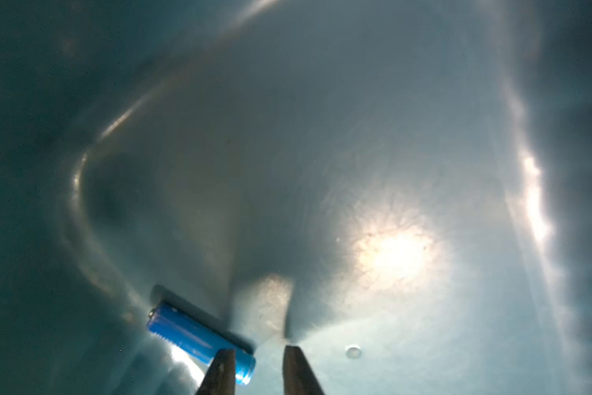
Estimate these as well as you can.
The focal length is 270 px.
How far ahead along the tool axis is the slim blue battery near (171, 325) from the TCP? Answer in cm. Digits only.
0.9
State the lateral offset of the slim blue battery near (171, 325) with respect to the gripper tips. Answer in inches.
1.4 to the left
